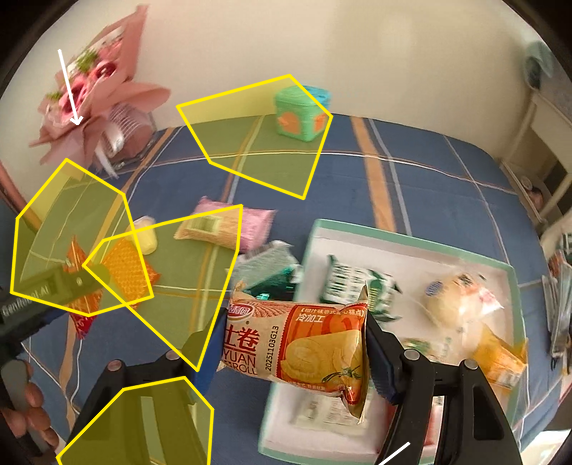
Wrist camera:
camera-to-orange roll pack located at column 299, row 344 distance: 8.7 cm
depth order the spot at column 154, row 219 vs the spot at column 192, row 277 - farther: The spot at column 154, row 219
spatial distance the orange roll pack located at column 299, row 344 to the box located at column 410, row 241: 18.9 cm
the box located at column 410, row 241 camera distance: 21.6 cm
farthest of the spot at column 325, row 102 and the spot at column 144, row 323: The spot at column 325, row 102
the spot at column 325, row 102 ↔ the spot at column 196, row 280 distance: 33.3 cm
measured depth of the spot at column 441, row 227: 25.1 cm
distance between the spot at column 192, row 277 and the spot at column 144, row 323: 8.1 cm
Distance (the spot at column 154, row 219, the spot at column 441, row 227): 40.6 cm
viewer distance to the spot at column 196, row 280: 22.9 cm
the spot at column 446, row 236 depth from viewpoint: 24.4 cm
